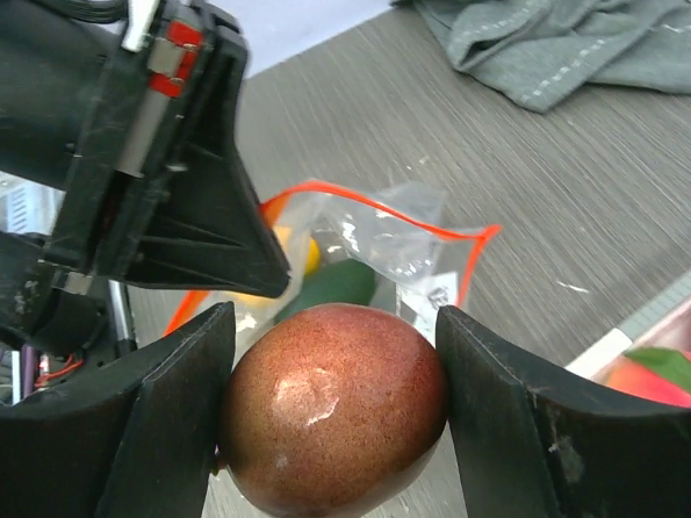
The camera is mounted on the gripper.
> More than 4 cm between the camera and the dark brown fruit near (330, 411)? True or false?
True
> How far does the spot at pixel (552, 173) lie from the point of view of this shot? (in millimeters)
422 mm
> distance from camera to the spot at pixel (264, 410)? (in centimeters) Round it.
11 cm
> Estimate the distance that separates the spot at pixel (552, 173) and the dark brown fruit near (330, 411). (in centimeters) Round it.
39 cm
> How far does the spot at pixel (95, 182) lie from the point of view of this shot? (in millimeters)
136 mm
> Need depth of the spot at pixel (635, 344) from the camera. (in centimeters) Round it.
28 cm
